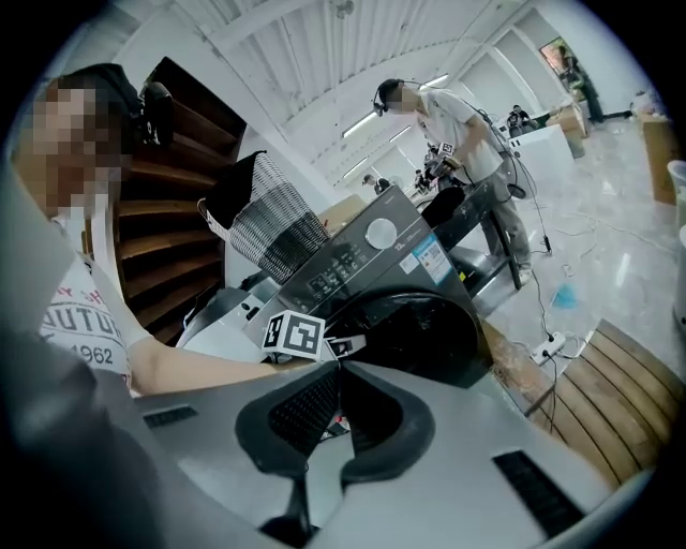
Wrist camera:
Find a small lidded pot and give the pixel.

not found

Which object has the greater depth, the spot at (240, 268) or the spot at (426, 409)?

the spot at (240, 268)

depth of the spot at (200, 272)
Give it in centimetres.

150.0 cm

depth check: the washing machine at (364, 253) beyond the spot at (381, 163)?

no

